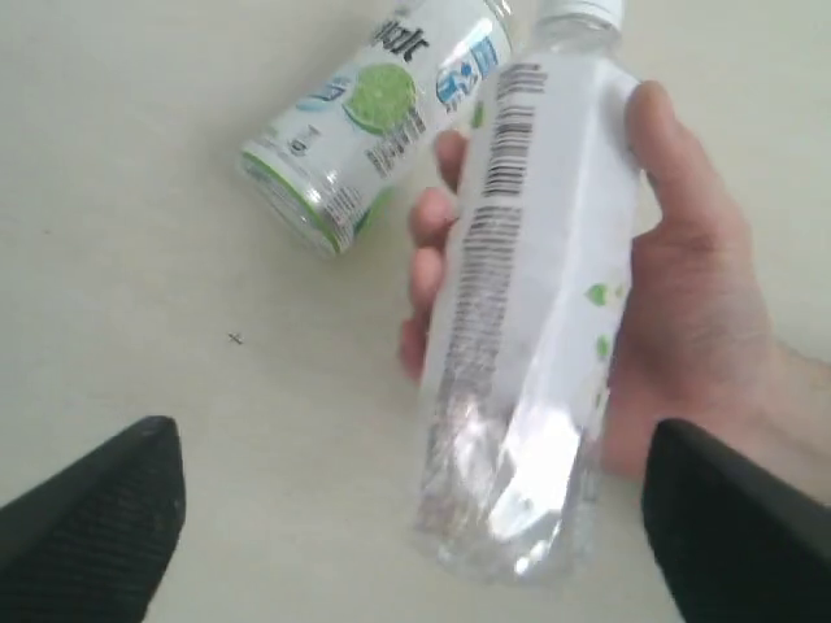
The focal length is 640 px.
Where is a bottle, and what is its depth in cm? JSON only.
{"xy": [533, 297], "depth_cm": 17.7}
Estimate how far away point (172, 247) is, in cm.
37.1
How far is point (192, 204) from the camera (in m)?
0.379
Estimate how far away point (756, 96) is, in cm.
35.7
